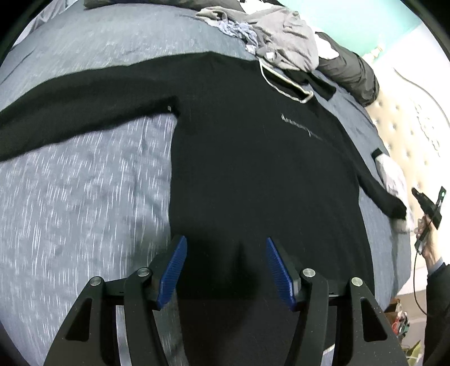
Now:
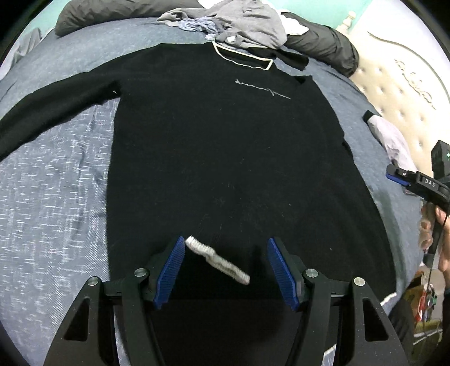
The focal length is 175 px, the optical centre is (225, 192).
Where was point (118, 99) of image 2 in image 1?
[172, 117]
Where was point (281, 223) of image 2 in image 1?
[305, 263]
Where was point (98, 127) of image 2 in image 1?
[151, 149]
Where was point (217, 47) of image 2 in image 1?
[262, 68]
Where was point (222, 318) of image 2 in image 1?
[259, 332]
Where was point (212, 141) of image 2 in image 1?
[264, 187]
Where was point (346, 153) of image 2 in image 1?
[355, 196]
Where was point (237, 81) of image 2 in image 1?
[282, 116]
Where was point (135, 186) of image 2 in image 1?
[199, 227]
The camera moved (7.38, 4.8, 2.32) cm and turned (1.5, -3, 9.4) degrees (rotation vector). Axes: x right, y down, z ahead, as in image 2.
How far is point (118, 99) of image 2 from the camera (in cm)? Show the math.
Same point in image 1: (172, 117)
Lens distortion: too large to triangulate
Estimated depth ≈ 17.9 cm
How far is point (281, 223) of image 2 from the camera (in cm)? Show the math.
Same point in image 1: (305, 263)
Lens distortion: too large to triangulate
Estimated depth ≈ 17.1 cm
